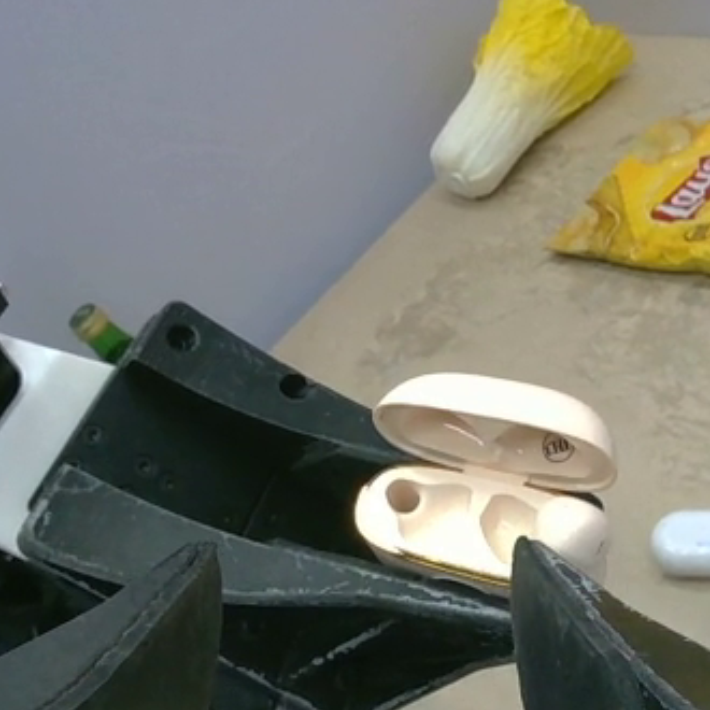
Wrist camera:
How far ahead of the fingertips, along the gripper's axis, is the charging case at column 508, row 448? (in centimetres) No need to be exact. Digits only.

3

Is the charging case found on the right side of the jaws from the camera's view?

Yes.

